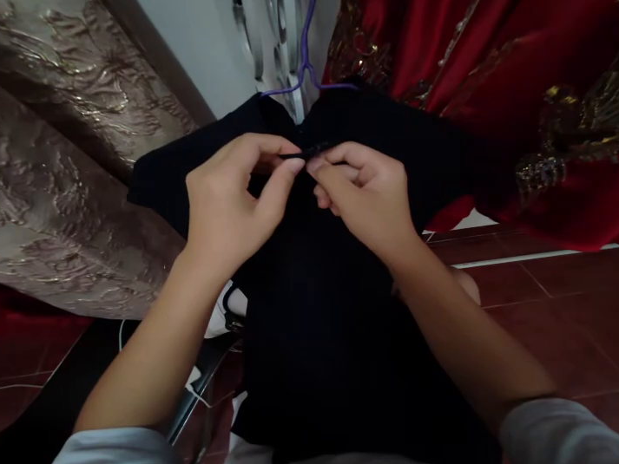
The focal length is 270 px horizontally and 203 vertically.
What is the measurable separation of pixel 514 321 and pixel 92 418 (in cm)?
149.9

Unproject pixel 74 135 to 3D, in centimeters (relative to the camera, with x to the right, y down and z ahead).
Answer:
(-32.5, -17.4, 38.9)

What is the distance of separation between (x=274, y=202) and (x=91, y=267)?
356mm

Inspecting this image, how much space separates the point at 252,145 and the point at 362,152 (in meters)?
0.089

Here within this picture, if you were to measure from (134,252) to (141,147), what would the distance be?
213 mm

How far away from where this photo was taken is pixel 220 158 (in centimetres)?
18.6

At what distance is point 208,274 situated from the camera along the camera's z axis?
207 mm

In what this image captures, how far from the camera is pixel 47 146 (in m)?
0.312

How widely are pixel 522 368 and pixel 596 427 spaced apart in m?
0.059

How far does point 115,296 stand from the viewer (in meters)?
0.450

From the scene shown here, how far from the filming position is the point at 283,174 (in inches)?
8.39

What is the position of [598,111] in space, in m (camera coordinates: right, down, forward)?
(0.247, -0.134, 0.266)

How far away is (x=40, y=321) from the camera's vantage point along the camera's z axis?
551mm

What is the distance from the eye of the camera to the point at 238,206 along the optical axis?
190mm

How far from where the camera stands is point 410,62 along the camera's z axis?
43.5 centimetres

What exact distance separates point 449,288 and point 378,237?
82mm

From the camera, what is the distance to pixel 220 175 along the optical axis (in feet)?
0.597

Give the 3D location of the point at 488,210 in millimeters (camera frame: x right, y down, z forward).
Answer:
(238, -36, 385)
